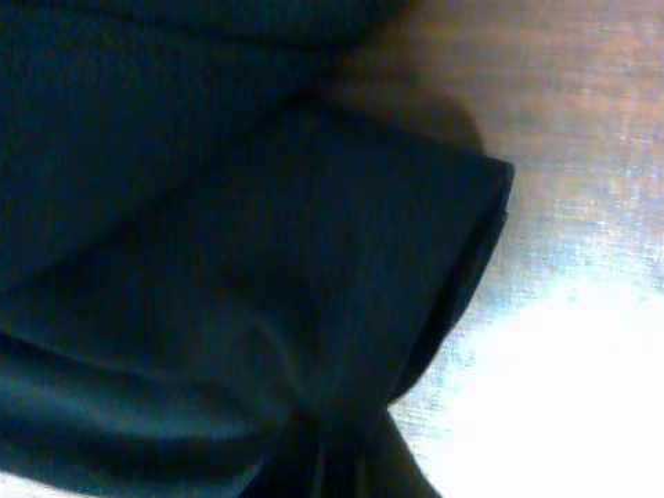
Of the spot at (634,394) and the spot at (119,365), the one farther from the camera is the spot at (119,365).
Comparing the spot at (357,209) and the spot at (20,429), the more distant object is the spot at (20,429).
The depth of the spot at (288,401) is 10.1 cm.
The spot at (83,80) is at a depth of 9.4 cm.
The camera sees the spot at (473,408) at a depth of 9.4 cm.
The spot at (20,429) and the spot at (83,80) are 9.7 cm apart.
